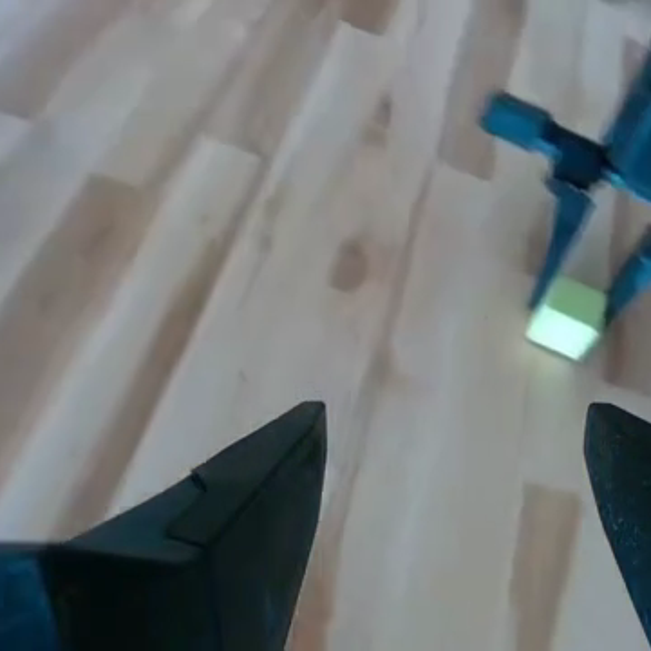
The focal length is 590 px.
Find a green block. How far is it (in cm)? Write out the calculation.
Location: (572, 313)
Edge pixels: (555, 352), (584, 285)
Apparent span = sqrt((584 - 555)**2 + (352 - 285)**2) = 73 px
True span ~ 4.0 cm
Distance from the camera = focal length * true span / apparent span = 590 * 4.0 / 73 = 32.3 cm
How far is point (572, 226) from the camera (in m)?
0.308
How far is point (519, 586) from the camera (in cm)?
26.9
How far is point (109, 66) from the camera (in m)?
0.352
